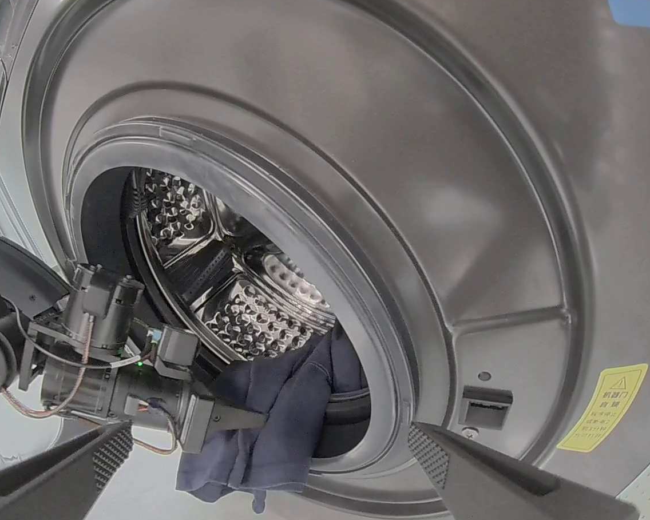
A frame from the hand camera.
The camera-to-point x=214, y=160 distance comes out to 10.8cm.
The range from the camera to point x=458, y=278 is 9.9cm.
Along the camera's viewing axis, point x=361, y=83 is 7.8cm out.
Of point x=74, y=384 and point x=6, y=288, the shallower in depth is point x=74, y=384.
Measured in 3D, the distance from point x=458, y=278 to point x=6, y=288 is 40.1cm.
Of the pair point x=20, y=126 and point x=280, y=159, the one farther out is point x=20, y=126.
